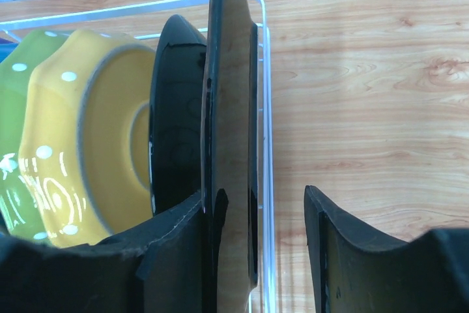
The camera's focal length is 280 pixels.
1. L/R offset to the yellow plate near (83,150) from the tips?
Roughly 10.7cm to the left for the yellow plate near (83,150).
2. If I wanted my jaws lined up with the rack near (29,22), how far would I slide sideways?
That's 22.8cm to the left.
3. How far apart are the fingertips and the green plate near (43,42)?
The fingertips are 17.8cm from the green plate near (43,42).
4. In the direction the gripper is pointing, how far off is the rack?
That'd be 18.5cm.
